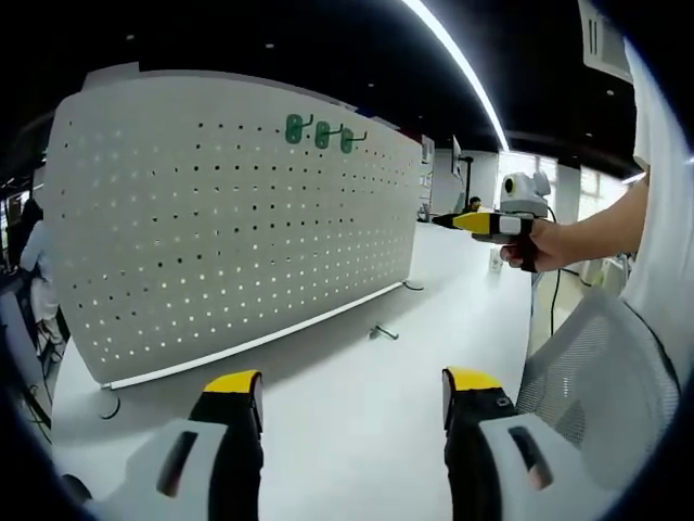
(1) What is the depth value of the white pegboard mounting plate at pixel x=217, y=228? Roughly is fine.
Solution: 239 mm
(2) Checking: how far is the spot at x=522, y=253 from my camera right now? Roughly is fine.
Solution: 291 mm
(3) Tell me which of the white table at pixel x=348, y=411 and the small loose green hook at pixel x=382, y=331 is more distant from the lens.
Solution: the small loose green hook
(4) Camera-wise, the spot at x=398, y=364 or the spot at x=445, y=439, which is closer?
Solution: the spot at x=445, y=439
